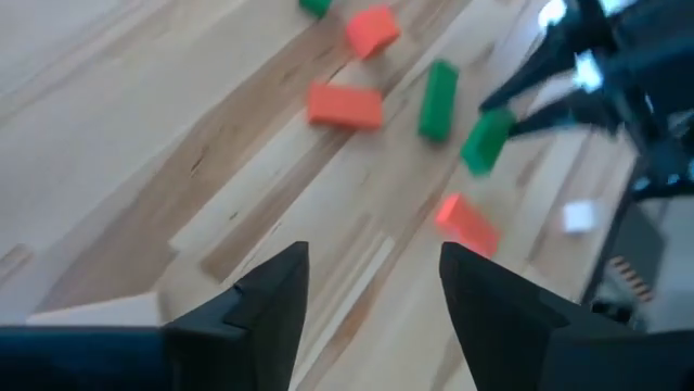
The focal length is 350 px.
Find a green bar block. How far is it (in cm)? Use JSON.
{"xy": [439, 96], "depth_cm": 32.8}
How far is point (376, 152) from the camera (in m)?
0.31
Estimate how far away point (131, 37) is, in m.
0.23
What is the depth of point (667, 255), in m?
2.13
